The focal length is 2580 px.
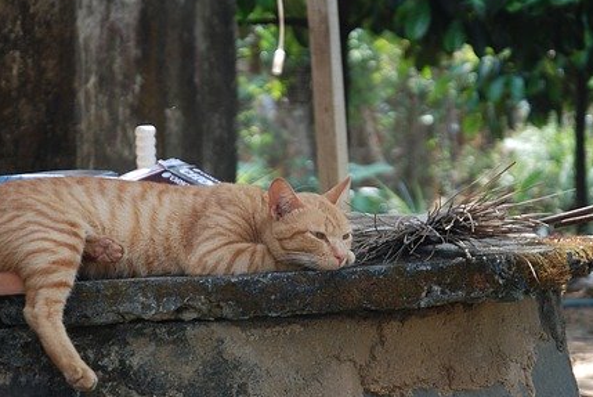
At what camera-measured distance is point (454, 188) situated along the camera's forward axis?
30173 millimetres

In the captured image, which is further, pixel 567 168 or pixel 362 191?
pixel 567 168

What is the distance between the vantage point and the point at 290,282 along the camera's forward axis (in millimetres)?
6139

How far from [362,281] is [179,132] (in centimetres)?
537

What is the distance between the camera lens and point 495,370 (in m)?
6.78

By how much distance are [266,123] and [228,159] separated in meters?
19.6

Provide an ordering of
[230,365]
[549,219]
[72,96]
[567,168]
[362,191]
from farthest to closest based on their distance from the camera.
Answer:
[567,168] → [362,191] → [72,96] → [549,219] → [230,365]

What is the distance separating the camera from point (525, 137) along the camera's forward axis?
2843 centimetres

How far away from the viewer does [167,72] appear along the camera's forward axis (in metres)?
11.3

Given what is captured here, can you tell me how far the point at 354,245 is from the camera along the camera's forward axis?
7.31m

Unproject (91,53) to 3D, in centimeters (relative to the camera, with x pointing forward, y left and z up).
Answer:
(996, 79, 56)

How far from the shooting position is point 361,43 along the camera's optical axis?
97.3 ft

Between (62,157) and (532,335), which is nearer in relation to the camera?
(532,335)

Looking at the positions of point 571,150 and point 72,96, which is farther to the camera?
point 571,150

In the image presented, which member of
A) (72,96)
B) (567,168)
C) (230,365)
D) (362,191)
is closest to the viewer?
(230,365)

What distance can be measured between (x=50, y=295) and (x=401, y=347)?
38.9 inches

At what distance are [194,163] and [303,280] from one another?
5.73m

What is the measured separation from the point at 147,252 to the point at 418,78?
954 inches

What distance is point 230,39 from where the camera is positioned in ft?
41.1

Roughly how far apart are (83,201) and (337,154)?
322cm

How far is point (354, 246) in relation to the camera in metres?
7.26

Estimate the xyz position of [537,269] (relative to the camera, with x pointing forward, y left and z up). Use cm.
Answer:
(654, -61, -18)

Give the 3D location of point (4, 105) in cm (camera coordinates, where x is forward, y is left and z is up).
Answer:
(972, 110, 35)
